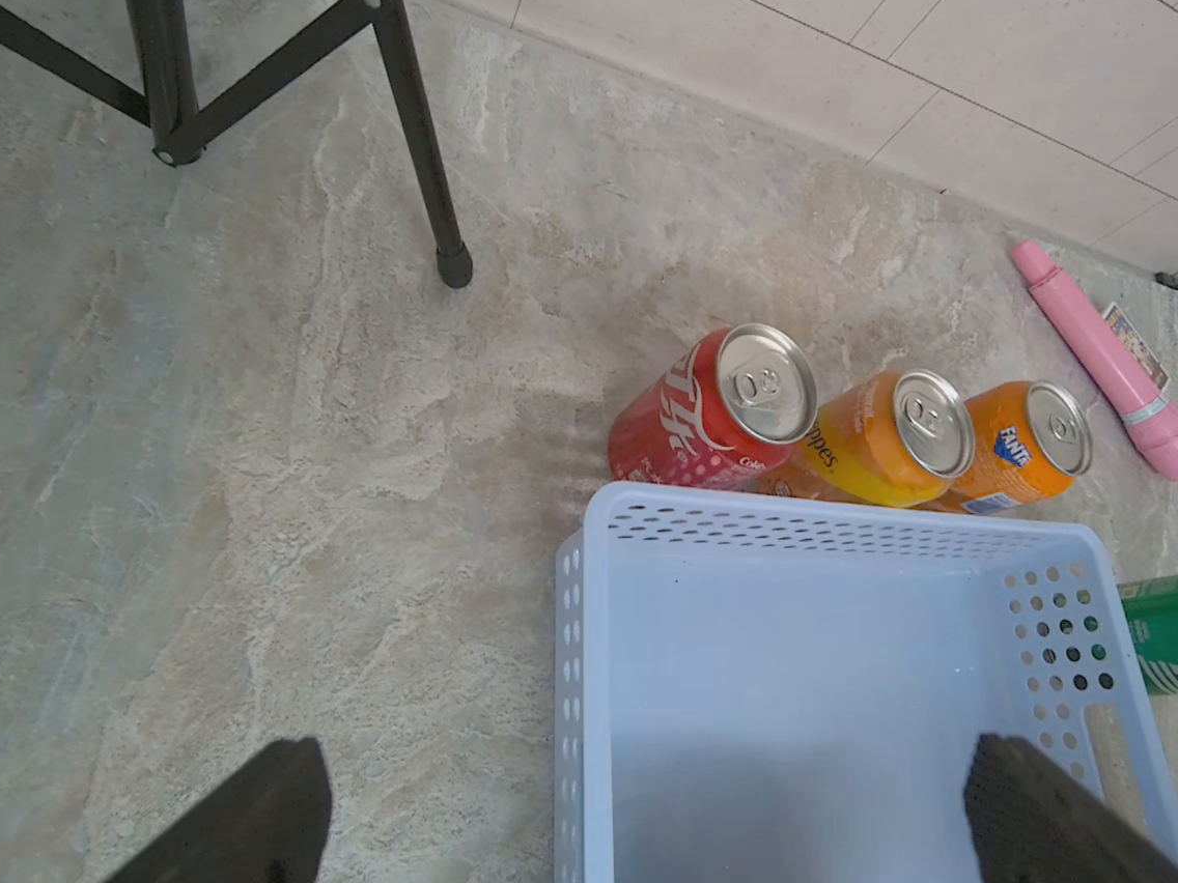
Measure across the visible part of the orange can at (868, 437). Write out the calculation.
Real size ≈ 5.9 cm
Edge pixels: (862, 500), (875, 376)
Size in pixels = √((875 - 862)² + (500 - 376)²) = 125 px
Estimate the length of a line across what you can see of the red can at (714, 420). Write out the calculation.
Real size ≈ 5.9 cm
Edge pixels: (669, 371), (761, 472)
Size in pixels = √((761 - 669)² + (472 - 371)²) = 137 px
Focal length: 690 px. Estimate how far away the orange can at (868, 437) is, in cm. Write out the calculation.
Depth = focal length × real size / size in pixels = 690 × 5.9 / 125 = 32.6 cm
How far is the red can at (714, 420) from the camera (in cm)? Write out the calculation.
Depth = focal length × real size / size in pixels = 690 × 5.9 / 137 = 29.7 cm
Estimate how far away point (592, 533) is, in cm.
27.6
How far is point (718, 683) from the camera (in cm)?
35.9
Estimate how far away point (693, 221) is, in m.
0.474
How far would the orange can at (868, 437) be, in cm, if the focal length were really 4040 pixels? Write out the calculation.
Depth = focal length × real size / size in pixels = 4040 × 5.9 / 125 = 190.7 cm
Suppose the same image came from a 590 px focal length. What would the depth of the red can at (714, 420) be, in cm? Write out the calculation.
Depth = focal length × real size / size in pixels = 590 × 5.9 / 137 = 25.4 cm
